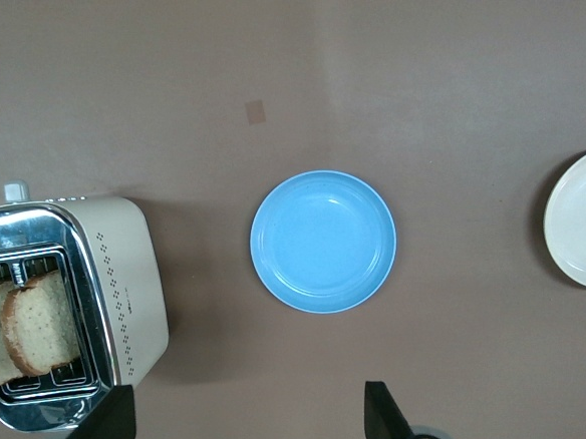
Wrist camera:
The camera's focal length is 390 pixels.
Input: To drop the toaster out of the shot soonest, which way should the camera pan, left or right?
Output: right
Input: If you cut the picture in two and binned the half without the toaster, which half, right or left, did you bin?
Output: right
